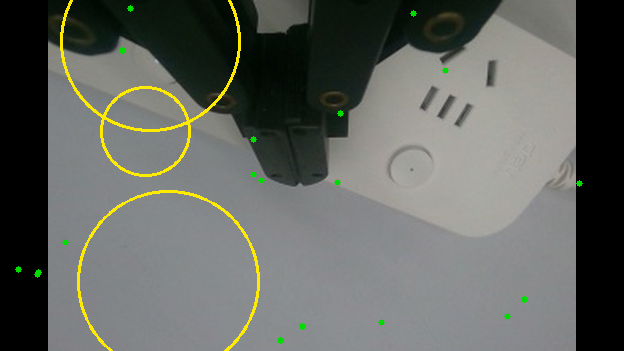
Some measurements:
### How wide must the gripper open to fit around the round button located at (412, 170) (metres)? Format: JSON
{"estimate_m": 0.014}

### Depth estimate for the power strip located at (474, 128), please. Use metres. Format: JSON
{"estimate_m": 0.108}

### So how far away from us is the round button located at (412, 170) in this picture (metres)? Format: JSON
{"estimate_m": 0.113}

